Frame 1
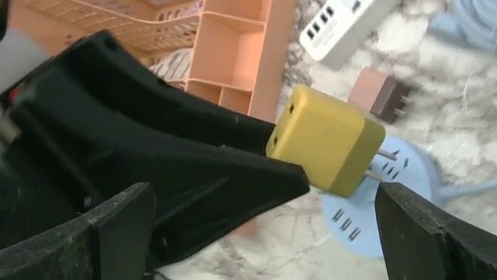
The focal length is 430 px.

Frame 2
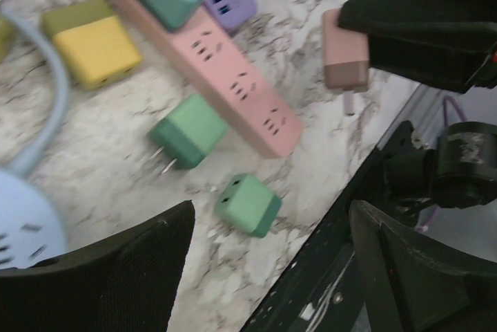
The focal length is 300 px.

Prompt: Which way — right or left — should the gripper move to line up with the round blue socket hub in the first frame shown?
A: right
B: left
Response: A

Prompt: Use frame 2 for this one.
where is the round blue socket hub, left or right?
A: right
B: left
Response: B

